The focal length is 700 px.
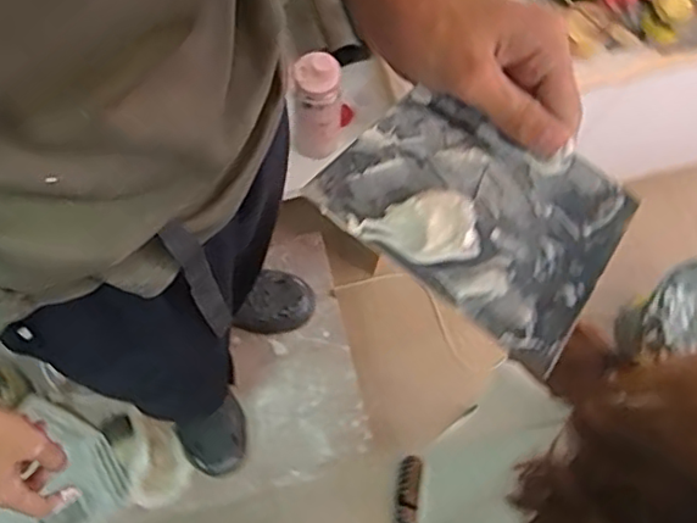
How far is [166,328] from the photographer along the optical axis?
598 millimetres

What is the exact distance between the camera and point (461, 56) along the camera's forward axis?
1.073 ft

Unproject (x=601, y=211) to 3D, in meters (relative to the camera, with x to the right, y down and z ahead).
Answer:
(0.125, -0.025, 0.352)

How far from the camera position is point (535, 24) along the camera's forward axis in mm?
335

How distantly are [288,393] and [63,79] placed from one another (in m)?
1.05

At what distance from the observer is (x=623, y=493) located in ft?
2.24

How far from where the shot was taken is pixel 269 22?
1.495 feet

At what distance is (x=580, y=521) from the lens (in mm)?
727

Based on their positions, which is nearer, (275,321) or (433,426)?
(275,321)

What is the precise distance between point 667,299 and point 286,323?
0.96 m

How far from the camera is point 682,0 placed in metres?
1.26

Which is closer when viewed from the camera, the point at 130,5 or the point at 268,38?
the point at 130,5

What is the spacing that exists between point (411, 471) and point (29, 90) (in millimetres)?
1648

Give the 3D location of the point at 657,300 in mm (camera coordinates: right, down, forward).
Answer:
(740, 94, 1707)

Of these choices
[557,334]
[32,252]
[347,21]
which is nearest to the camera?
[557,334]

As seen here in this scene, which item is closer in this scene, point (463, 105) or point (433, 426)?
point (463, 105)

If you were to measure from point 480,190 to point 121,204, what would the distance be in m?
0.21

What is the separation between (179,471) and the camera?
1.26m

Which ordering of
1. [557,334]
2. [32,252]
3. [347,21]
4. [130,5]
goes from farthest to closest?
1. [347,21]
2. [32,252]
3. [557,334]
4. [130,5]

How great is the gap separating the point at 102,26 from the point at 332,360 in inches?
42.42

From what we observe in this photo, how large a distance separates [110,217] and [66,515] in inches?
39.75

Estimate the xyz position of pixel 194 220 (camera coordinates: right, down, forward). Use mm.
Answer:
(-113, -30, 513)

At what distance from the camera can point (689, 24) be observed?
130.6 cm
